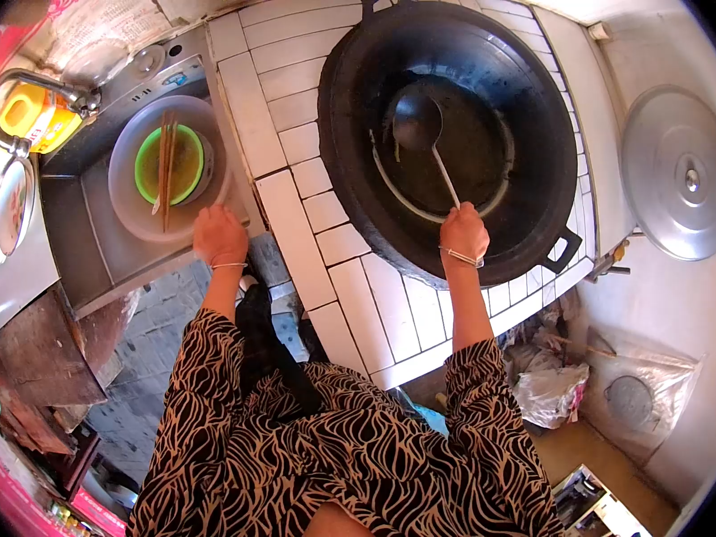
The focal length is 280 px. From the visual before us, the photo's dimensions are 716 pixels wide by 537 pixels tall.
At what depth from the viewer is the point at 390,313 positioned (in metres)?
0.512

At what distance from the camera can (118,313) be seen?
0.636m

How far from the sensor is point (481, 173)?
647 millimetres

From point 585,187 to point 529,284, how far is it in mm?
366

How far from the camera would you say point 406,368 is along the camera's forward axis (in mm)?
549

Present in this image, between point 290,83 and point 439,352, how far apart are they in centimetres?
58.8

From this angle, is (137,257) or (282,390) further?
(137,257)

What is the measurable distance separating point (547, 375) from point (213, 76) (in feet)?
5.624

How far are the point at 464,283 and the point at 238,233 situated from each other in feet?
1.155

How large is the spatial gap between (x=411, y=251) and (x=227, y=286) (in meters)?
0.297

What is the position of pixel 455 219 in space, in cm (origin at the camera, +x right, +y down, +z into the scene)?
(15.2, -7.6, 40.7)

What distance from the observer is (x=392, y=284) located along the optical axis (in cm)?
50.0

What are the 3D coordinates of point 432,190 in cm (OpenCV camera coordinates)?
(18.1, -18.9, 63.5)

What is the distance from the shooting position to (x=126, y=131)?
0.378 metres

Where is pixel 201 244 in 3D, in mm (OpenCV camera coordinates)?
(-252, -39, 397)

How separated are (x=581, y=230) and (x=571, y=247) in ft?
0.646

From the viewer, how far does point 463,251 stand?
39.3 cm

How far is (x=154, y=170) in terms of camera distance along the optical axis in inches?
17.60

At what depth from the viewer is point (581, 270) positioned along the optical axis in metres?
0.631
